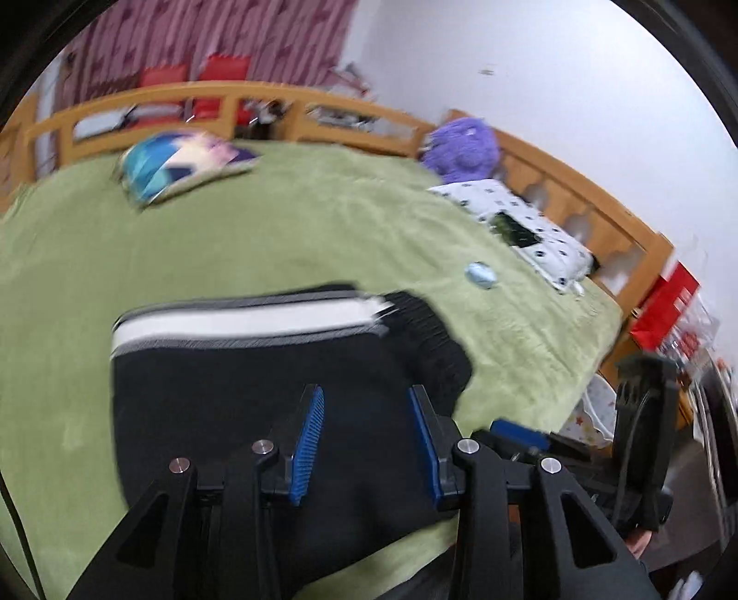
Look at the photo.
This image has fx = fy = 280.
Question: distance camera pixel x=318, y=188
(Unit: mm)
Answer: 697

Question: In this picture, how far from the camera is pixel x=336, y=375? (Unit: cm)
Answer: 25.5

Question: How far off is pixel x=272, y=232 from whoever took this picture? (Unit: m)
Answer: 0.483

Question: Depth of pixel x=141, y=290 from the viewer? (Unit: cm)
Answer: 30.0

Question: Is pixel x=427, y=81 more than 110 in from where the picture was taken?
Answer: no

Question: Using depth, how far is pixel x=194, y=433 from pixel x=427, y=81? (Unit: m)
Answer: 2.107

